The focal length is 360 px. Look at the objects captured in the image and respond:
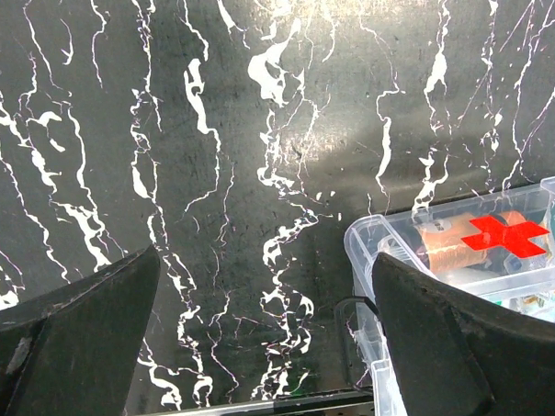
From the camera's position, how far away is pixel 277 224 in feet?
1.025

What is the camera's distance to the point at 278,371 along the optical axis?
396 millimetres

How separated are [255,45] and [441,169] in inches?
7.14

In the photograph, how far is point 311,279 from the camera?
1.126 ft

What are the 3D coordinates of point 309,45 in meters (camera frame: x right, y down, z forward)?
(0.022, -0.113, 0.252)

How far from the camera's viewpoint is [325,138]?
0.928 feet

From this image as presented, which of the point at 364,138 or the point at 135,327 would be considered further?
the point at 364,138

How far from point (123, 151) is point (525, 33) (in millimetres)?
307

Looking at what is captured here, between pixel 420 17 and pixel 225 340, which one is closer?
pixel 420 17

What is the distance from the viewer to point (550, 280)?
20.9 cm

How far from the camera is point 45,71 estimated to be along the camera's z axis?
240 mm

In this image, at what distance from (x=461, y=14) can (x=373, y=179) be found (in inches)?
5.17

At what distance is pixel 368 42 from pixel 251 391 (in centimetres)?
37.2

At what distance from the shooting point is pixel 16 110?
24.9 centimetres

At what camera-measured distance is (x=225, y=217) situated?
304 millimetres

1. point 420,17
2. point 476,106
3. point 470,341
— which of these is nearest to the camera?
point 470,341

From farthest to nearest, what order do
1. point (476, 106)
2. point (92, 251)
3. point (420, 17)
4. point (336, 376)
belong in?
1. point (336, 376)
2. point (92, 251)
3. point (476, 106)
4. point (420, 17)

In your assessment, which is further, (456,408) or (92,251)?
(92,251)

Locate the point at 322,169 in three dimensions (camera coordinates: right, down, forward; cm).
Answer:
(3.6, -3.1, 29.4)

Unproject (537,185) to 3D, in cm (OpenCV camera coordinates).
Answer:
(22.4, -1.9, 31.3)

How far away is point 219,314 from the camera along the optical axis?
35.1 centimetres

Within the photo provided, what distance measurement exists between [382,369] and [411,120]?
184mm

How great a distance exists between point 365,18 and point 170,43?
0.134 metres
